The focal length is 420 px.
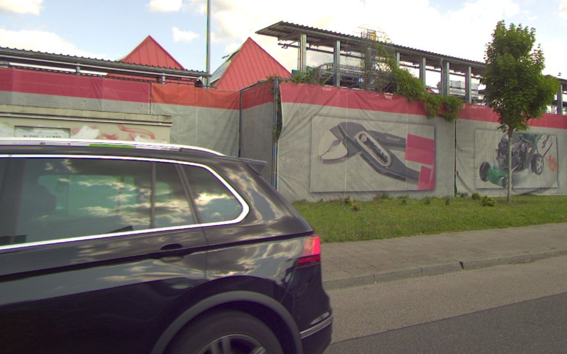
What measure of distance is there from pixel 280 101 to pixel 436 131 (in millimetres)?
7437

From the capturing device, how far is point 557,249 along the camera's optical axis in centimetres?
885

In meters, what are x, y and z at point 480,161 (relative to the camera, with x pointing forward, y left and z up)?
(18.86, -8.94, 0.69)

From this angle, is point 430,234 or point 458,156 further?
point 458,156

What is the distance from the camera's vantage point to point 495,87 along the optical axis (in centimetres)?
1619

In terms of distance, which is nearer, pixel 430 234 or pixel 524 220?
pixel 430 234

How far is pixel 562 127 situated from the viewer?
2160 cm

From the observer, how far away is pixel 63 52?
1408cm

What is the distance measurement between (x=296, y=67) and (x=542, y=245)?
914 centimetres

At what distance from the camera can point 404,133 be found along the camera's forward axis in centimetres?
1659

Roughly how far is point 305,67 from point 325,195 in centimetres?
1251

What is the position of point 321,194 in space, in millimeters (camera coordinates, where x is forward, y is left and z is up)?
(2739, -247, -109)

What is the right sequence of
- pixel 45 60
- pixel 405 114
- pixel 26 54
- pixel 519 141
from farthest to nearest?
pixel 519 141
pixel 405 114
pixel 45 60
pixel 26 54

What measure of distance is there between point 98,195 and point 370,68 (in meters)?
14.4

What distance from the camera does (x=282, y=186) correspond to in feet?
8.77

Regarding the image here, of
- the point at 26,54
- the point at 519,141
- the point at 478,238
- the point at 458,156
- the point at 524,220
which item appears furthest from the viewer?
the point at 519,141

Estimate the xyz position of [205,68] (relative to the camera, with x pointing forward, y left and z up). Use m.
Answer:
(16.50, 3.04, 4.07)

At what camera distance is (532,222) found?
11.8 m

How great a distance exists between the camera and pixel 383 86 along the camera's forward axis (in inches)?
674

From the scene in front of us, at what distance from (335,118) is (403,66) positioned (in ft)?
12.4

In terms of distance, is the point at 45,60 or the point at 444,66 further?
the point at 444,66

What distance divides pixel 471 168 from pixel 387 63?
20.8 ft

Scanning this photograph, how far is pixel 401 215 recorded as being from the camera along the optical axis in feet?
36.1
